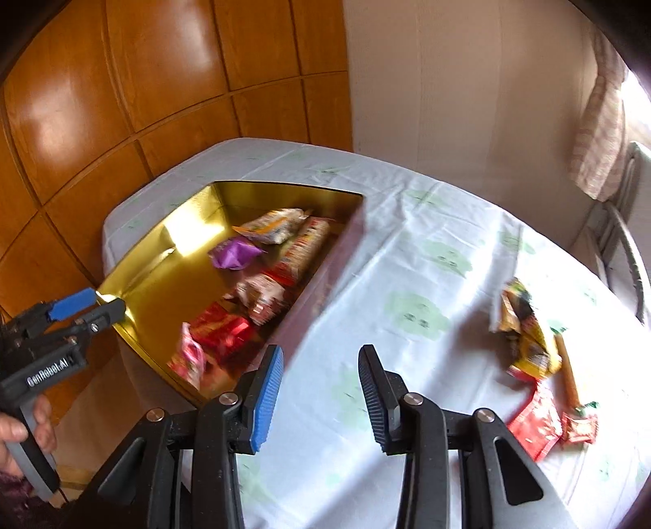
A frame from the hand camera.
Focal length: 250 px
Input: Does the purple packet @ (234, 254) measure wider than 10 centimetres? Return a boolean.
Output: false
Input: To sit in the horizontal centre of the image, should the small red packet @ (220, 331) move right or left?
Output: right
